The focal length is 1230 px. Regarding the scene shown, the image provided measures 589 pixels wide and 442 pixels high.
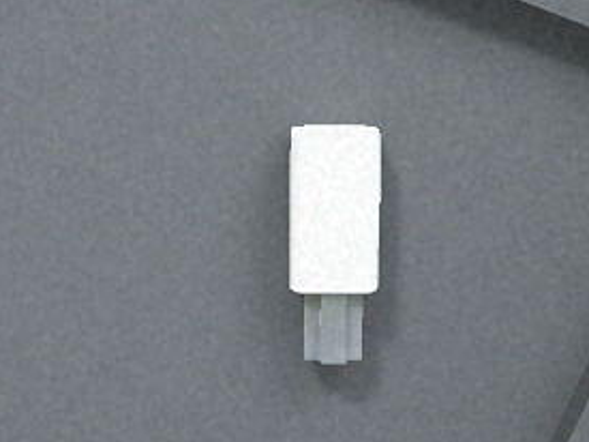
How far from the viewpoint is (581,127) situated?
24.6 centimetres

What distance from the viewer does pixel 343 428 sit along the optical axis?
0.262 m

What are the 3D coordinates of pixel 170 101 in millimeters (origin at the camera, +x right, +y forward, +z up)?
(-25, 245, 24)

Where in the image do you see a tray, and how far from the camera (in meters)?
[114,249], 0.253 meters

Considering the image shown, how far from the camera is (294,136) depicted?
235 millimetres

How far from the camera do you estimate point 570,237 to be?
251 millimetres

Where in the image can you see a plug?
(335, 234)

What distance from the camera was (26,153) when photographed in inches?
9.76

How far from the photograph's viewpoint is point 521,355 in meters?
0.257

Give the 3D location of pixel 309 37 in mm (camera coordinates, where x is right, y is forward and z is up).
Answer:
(3, 242, 36)

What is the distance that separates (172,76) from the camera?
0.801 ft

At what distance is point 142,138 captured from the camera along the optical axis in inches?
9.73
